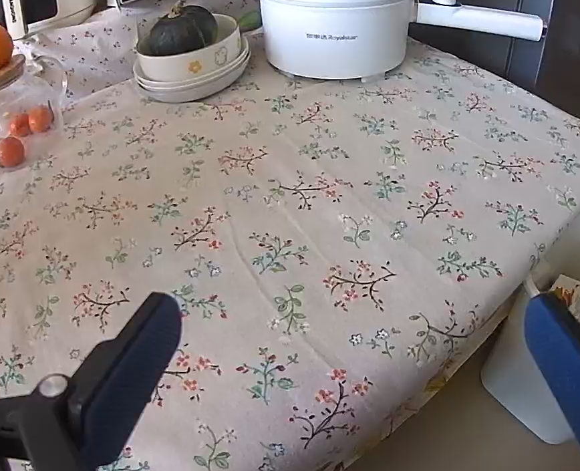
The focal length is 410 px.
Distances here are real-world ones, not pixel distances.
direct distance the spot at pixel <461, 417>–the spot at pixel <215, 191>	44.4 centimetres.
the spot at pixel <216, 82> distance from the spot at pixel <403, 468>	56.7 centimetres.
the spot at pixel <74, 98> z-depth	61.7 centimetres.
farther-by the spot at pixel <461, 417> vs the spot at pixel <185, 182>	8.9 centimetres.
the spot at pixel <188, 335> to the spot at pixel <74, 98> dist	53.5 centimetres.
